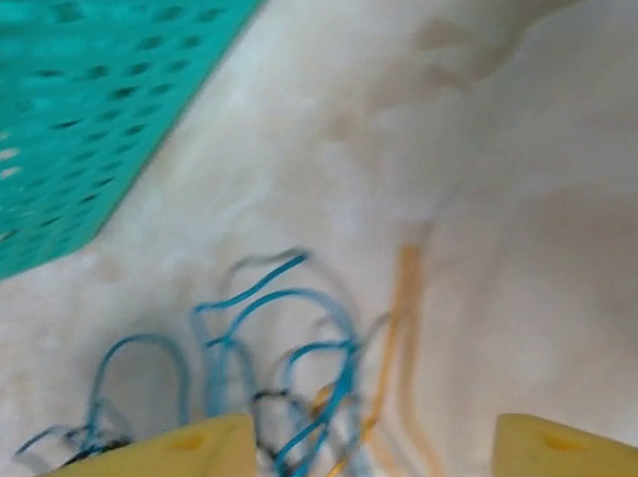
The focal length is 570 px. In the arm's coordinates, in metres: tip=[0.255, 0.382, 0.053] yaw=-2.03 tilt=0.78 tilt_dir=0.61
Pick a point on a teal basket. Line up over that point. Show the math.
Teal basket: pixel (80, 0)
Where the gripper would land: (509, 367)
Error right in the picture ≈ -0.069 m
Error up in the picture ≈ 0.081 m
Picture right, in the arm's axes = (cos(yaw), sin(yaw)) = (cos(-2.03), sin(-2.03)) = (-0.443, -0.896)
Picture up, in the arm's axes = (-sin(yaw), cos(yaw)) = (0.896, -0.443)
Move = error right × picture right + error up × picture up = -0.069 × (-0.443, -0.896) + 0.081 × (0.896, -0.443) = (0.103, 0.026) m
Goal = tip + move = (0.255, 0.382) + (0.103, 0.026) = (0.358, 0.408) m
Length of the move = √(0.103² + 0.026²) = 0.106 m
Already lined up (within 0.02 m)? 0.106 ≥ 0.02, so no
